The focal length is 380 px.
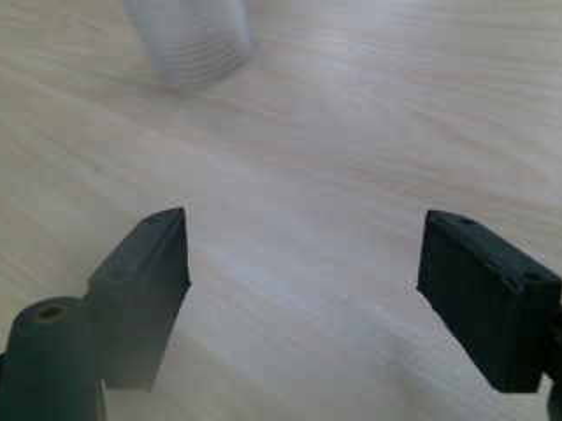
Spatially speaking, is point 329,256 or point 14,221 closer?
point 329,256

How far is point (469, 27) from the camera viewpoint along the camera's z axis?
0.760 feet

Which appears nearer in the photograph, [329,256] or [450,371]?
[450,371]

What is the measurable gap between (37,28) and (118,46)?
108 mm

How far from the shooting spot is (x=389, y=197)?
171mm

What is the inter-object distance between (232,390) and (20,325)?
9.2 cm

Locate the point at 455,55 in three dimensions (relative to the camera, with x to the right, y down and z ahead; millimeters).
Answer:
(99, -88, 218)

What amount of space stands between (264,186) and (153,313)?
116 millimetres

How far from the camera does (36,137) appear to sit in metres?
0.24

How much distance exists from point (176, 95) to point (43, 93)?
0.362 feet

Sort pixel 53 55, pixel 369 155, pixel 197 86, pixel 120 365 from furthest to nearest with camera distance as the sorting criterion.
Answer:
pixel 53 55 > pixel 197 86 > pixel 369 155 > pixel 120 365

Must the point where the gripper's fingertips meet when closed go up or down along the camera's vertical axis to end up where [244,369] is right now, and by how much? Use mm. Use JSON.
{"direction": "down", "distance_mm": 52}

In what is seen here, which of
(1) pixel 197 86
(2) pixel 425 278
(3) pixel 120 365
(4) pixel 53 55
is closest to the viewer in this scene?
(3) pixel 120 365

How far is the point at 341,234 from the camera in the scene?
16.4 centimetres

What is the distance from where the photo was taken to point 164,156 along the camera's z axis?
0.21 metres

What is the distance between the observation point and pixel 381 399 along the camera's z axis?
0.415 feet

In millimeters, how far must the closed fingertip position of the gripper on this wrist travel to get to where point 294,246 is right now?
53

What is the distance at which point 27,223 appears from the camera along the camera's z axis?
0.650 ft

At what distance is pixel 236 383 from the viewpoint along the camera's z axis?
0.14m

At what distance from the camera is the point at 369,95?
0.692ft

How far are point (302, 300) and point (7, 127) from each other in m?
0.24

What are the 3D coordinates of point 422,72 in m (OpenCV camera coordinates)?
(0.079, -0.077, 0.215)

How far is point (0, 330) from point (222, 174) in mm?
122

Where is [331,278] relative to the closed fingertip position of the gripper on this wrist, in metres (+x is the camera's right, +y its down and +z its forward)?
(0.015, 0.021, 0.041)

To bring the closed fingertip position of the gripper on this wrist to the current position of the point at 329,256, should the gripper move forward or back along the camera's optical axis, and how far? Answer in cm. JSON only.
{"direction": "forward", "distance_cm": 4.7}

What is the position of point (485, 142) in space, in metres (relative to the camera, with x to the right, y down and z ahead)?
(0.095, -0.032, 0.180)

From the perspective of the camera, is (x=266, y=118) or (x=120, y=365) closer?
(x=120, y=365)
